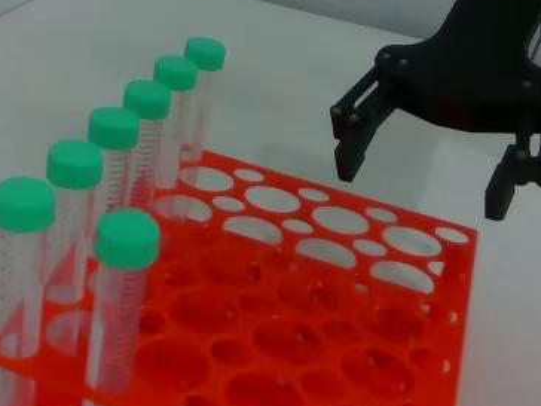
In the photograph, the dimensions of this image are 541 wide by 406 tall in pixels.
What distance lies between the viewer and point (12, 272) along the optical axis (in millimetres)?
307

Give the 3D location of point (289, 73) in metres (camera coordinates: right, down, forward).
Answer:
(0.016, -0.109, 0.757)

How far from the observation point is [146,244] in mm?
286

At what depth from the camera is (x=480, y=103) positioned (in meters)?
0.440

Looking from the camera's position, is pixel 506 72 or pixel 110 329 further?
pixel 506 72

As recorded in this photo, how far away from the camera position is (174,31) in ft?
2.597

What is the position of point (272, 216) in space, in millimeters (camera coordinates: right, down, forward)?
(1, 7, 461)

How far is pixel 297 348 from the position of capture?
372 mm

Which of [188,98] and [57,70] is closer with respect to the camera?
[188,98]

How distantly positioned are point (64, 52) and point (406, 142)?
0.273 metres

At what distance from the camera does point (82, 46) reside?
718mm

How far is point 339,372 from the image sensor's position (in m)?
0.361

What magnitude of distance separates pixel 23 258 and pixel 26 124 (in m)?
0.300

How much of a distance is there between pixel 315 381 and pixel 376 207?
0.447ft

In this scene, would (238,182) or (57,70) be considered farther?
(57,70)

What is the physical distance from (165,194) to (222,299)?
77mm

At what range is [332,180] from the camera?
60.5 centimetres

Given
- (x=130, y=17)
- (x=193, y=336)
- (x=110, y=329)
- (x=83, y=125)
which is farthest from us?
(x=130, y=17)

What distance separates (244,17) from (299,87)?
0.524 ft

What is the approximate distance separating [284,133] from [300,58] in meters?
0.162

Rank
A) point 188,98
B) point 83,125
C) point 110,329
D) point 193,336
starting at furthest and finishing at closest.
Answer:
point 83,125 → point 188,98 → point 193,336 → point 110,329

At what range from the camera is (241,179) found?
48.2 centimetres

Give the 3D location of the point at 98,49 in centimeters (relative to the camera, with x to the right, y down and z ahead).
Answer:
(-13.9, -12.4, 71.9)
